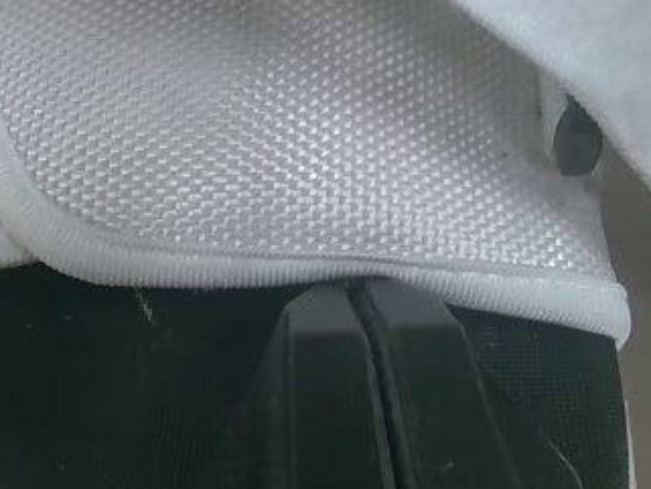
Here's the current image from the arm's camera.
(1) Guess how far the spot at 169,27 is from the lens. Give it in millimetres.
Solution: Looks like 102 mm.
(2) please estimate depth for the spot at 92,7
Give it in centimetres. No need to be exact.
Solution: 10 cm from the camera.
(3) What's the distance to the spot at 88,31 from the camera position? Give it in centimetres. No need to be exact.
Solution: It's roughly 10 cm from the lens.
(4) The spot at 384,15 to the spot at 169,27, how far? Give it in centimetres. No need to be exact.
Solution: Around 3 cm.
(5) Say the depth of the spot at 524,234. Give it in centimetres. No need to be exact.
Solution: I'd estimate 10 cm.
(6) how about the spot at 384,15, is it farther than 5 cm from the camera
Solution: Yes
